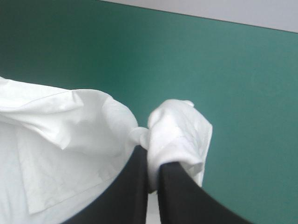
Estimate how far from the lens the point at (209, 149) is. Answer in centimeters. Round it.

41 cm

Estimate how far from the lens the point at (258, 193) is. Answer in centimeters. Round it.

38 cm

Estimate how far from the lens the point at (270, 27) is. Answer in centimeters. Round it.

50 cm

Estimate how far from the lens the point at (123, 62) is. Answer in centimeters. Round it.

49 cm

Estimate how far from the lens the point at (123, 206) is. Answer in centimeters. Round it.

7 cm

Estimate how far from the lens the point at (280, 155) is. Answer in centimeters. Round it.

40 cm

